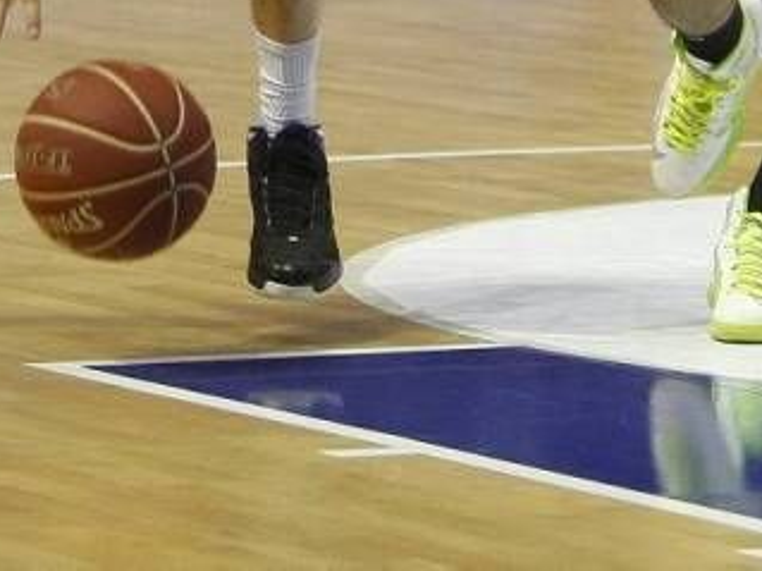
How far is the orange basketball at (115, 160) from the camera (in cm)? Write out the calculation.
Endpoints: (12, 160), (217, 160)
Physical size ≈ 29.7 cm
Size in the image = 217 - 12 = 205 px
Focal length ≈ 6140 px
Depth = focal length · physical size / size in the image = 6140 · 29.7 / 205 = 889.6 cm
